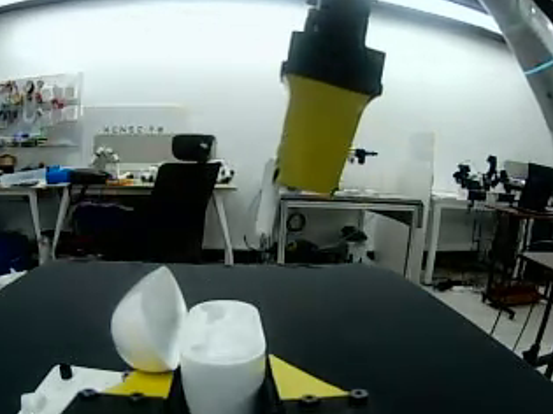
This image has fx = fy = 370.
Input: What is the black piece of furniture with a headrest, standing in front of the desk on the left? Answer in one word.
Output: Chair
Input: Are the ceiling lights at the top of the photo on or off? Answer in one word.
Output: On
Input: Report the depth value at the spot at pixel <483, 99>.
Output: 3.26 metres
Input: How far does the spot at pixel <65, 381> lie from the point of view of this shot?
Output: 0.26 metres
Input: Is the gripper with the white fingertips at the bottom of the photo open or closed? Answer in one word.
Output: Closed
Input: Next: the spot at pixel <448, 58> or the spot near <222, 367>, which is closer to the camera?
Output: The spot near <222, 367>
